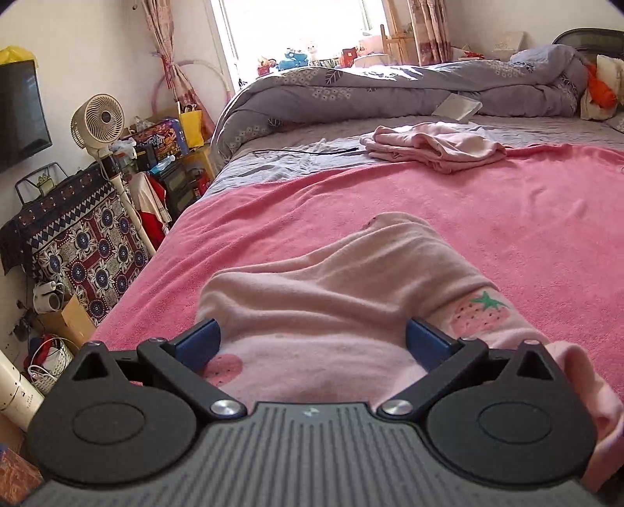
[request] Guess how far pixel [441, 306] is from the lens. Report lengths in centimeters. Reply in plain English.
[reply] The camera is 16.3 cm from pixel [441, 306].
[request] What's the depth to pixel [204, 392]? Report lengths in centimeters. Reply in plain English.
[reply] Roughly 6.6 cm.
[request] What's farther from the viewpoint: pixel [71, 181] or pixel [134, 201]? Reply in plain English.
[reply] It's pixel [134, 201].
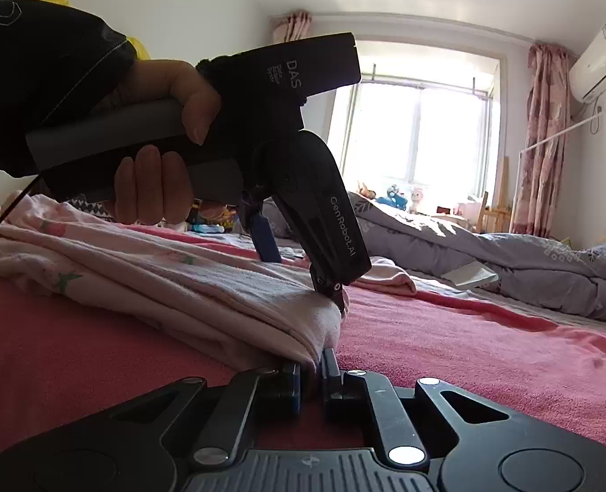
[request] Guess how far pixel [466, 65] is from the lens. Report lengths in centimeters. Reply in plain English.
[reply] The camera is 257.2 cm from pixel [466, 65].
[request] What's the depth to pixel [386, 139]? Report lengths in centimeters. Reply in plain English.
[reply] Roughly 334.6 cm.
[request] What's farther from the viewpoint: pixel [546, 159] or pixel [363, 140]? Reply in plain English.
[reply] It's pixel [363, 140].
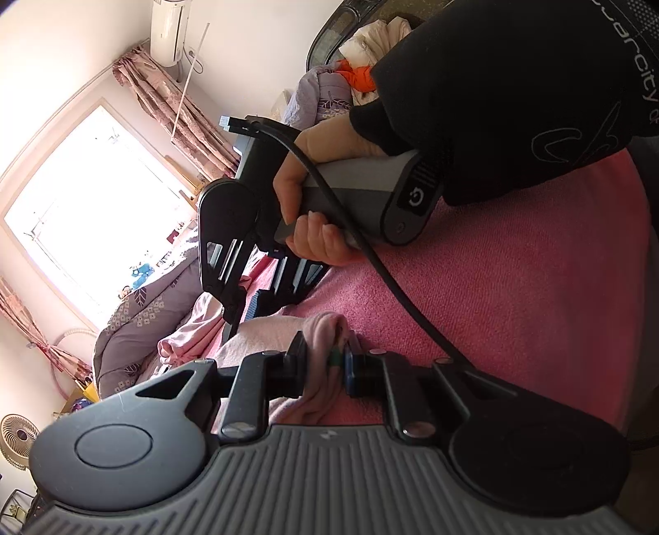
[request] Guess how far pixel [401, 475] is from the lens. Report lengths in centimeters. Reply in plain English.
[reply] The camera is 4.8 cm from pixel [401, 475].
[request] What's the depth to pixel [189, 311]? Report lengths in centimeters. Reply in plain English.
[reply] Roughly 102.9 cm.
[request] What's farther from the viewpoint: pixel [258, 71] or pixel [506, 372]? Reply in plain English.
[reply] It's pixel [258, 71].
